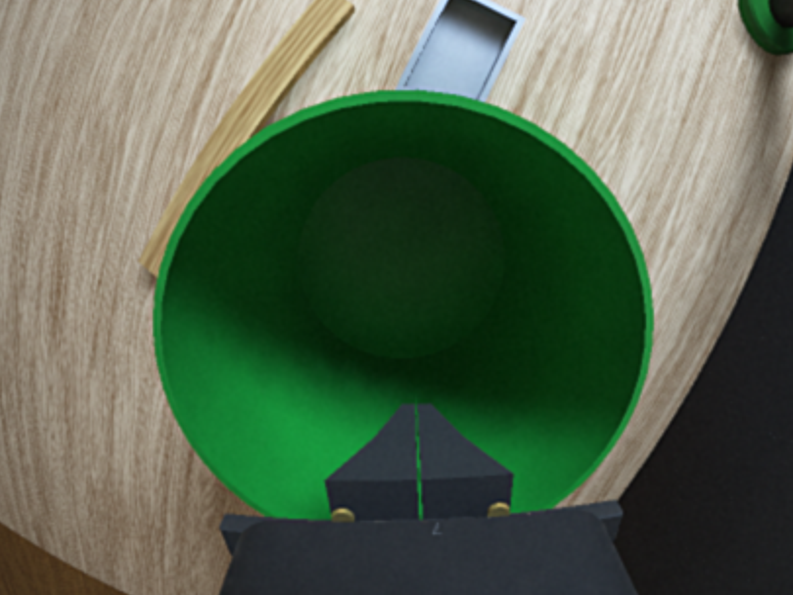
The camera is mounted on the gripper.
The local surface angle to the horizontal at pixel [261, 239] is 82°.
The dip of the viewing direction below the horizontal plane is 72°.
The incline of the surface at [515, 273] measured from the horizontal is 76°.
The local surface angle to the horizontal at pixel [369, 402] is 80°.
